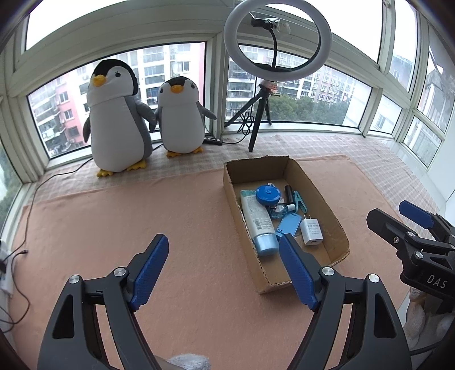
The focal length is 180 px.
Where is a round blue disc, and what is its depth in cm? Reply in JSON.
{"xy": [266, 195], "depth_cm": 32.1}
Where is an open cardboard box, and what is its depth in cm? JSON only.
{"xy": [312, 199], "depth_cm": 32.4}
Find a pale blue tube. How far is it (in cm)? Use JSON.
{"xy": [257, 216], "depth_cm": 29.8}
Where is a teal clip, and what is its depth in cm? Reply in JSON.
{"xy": [299, 200], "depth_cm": 35.1}
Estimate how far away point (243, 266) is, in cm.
26.7
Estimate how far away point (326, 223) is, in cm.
28.7
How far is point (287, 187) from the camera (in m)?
0.370
